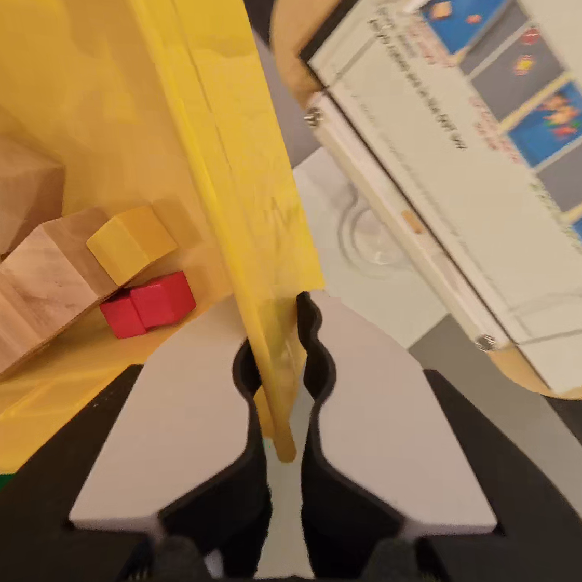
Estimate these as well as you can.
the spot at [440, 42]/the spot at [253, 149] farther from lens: the spot at [440, 42]
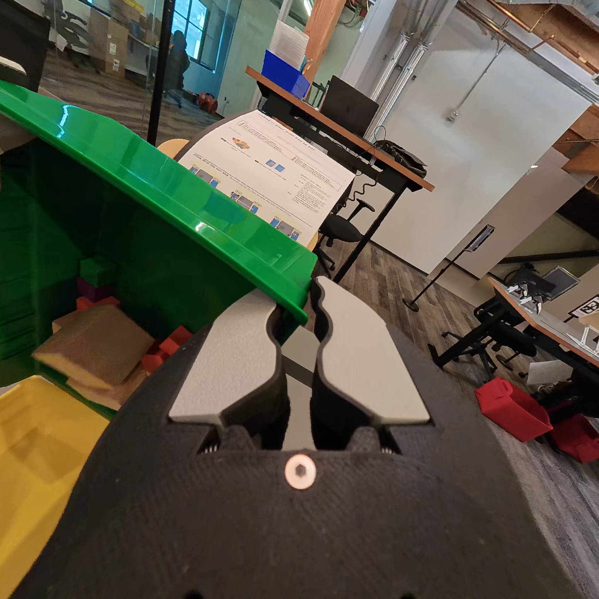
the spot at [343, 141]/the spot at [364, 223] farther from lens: the spot at [364, 223]
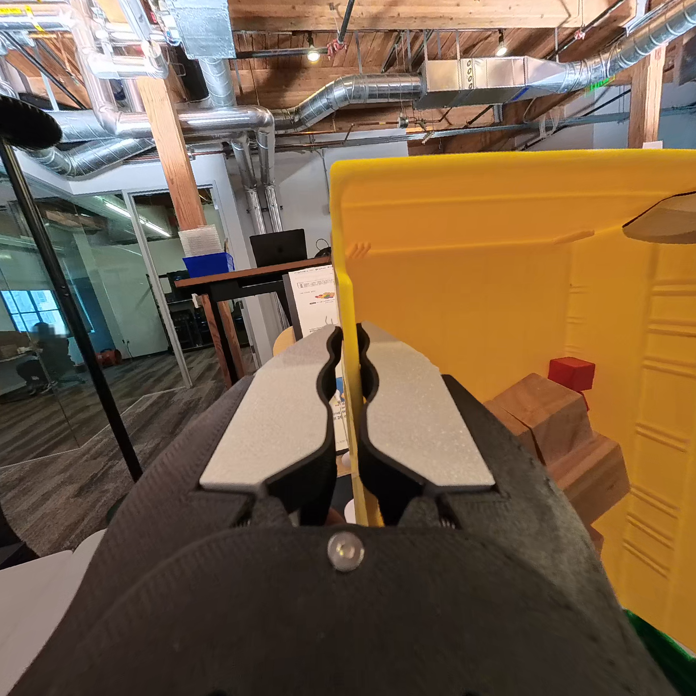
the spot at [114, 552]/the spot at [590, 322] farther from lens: the spot at [590, 322]
